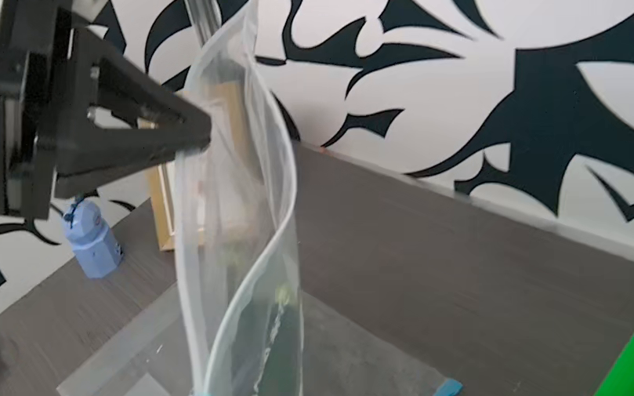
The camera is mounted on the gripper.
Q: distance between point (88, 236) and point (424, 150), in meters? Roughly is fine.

That's roughly 0.46 meters.

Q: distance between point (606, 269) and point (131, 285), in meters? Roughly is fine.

That's roughly 0.53 meters.

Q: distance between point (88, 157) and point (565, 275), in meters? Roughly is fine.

That's roughly 0.52 meters.

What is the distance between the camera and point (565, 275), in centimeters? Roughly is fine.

60 centimeters or so.

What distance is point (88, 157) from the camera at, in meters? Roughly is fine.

It's about 0.21 meters away.

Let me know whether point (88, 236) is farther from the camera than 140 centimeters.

No.

